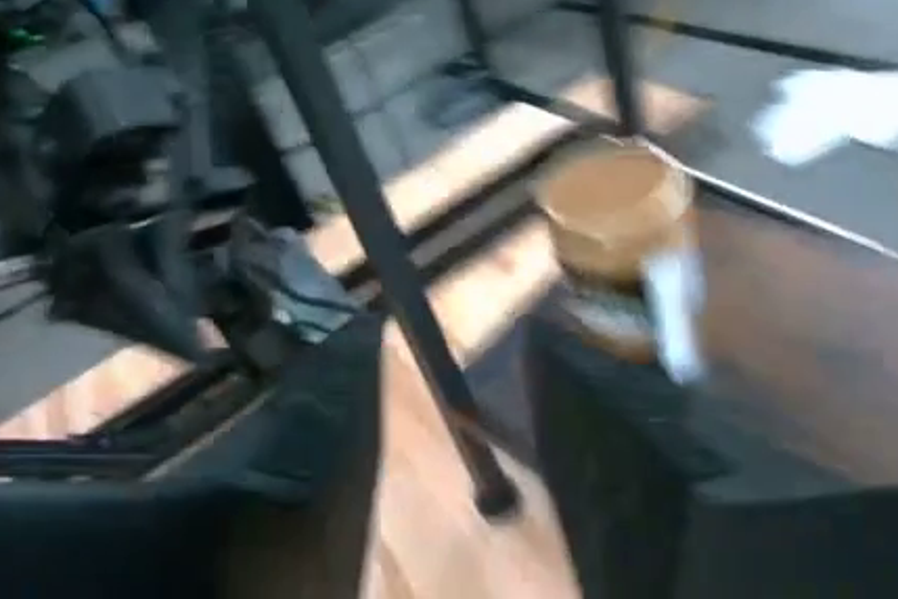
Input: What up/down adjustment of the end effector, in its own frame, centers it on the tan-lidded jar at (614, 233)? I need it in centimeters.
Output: down: 4.4
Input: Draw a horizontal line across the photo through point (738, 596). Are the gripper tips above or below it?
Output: above
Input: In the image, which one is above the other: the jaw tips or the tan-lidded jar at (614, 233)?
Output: the tan-lidded jar at (614, 233)
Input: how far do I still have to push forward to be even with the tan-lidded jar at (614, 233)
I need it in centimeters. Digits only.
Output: 16.0
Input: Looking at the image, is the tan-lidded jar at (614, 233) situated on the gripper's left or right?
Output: right
